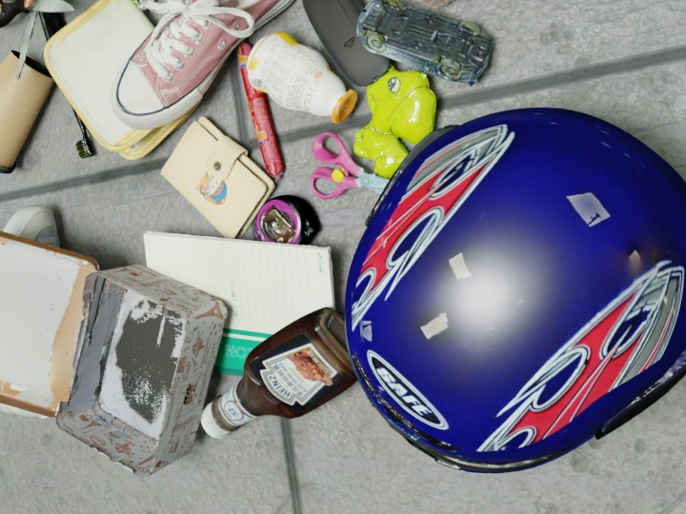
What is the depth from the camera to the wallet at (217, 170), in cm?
90.5
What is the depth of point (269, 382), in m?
0.826
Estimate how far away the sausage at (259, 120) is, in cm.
88.7
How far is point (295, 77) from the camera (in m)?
0.806
